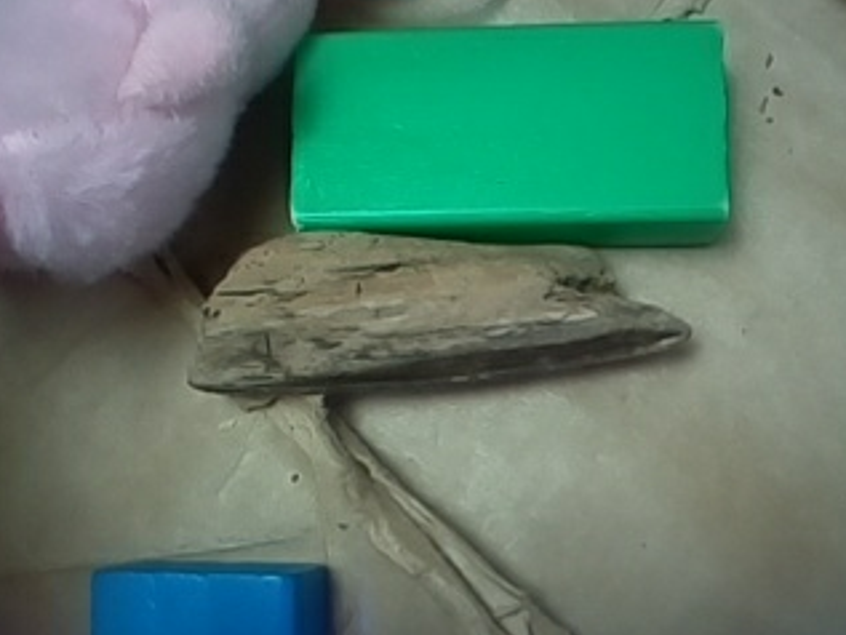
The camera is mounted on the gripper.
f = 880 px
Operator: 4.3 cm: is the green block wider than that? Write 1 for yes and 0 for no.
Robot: 0
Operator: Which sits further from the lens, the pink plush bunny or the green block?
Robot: The green block, by depth.
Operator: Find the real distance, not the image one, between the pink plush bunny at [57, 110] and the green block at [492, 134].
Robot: Looks like 5.8 cm.
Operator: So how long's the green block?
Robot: I make the green block about 6.3 cm.
